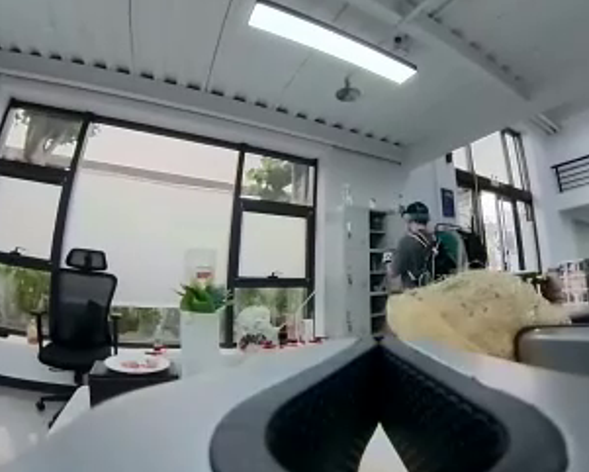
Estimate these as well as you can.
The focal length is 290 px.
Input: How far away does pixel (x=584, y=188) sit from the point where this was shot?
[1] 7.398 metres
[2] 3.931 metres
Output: 2
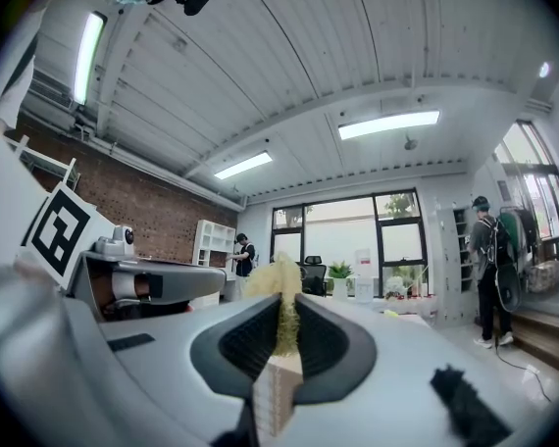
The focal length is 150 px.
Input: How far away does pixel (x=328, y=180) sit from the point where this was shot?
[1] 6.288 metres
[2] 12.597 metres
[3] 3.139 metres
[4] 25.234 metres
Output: 3
